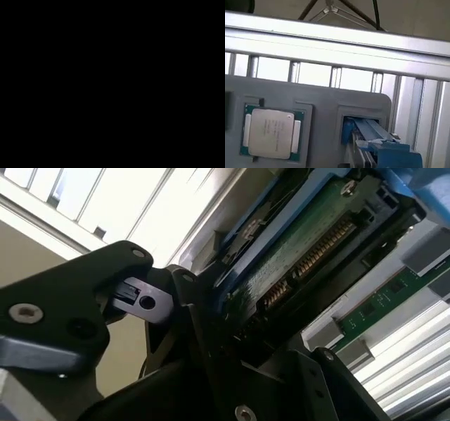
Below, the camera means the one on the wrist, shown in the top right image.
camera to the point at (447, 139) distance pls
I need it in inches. 9.6 inches
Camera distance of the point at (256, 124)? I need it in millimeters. 230 millimeters
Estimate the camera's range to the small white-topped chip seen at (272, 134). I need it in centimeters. 22.9 centimeters
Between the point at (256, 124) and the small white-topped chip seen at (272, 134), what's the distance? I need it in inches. 0.6 inches
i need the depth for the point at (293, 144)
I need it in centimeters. 22.9 centimeters
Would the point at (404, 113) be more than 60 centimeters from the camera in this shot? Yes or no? no
